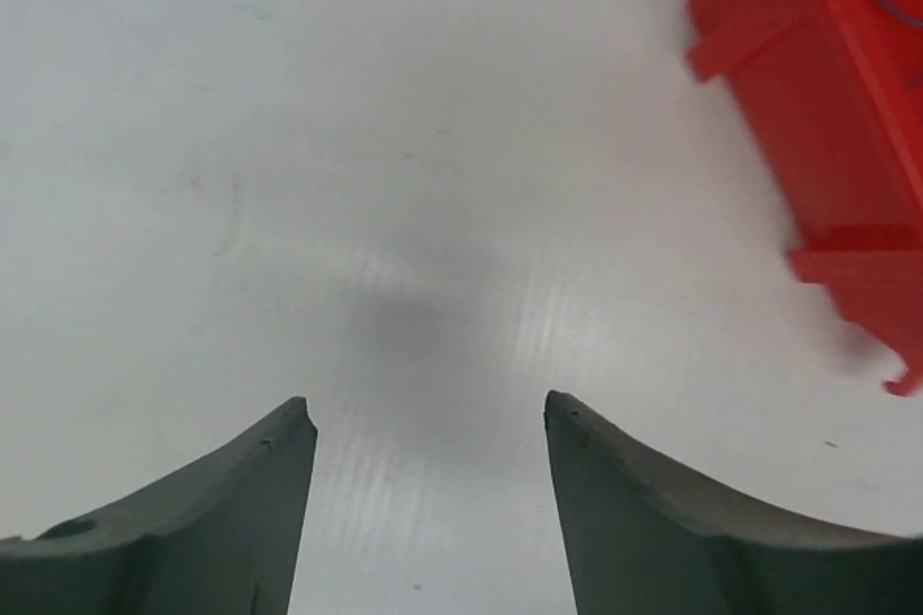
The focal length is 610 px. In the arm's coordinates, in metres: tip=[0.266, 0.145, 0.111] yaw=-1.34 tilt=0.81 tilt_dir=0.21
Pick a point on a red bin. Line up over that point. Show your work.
Red bin: pixel (817, 38)
Going straight down, the gripper lands at: (426, 360)
Gap right in the image ≈ 0.112 m
Gap up in the image ≈ 0.101 m
Image right, in the arm's axes = (cos(yaw), sin(yaw)) = (cos(-1.34), sin(-1.34)) = (0.229, -0.973)
Image up, in the arm's axes = (-sin(yaw), cos(yaw)) = (0.973, 0.229)
Move = gap right × image right + gap up × image up = 0.112 × (0.229, -0.973) + 0.101 × (0.973, 0.229) = (0.124, -0.086) m
New position = tip + move = (0.266, 0.145) + (0.124, -0.086) = (0.390, 0.059) m
Length of the move = √(0.124² + (-0.086)²) = 0.151 m
Lined up before moving (within 0.02 m)? 0.151 ≥ 0.02, so no
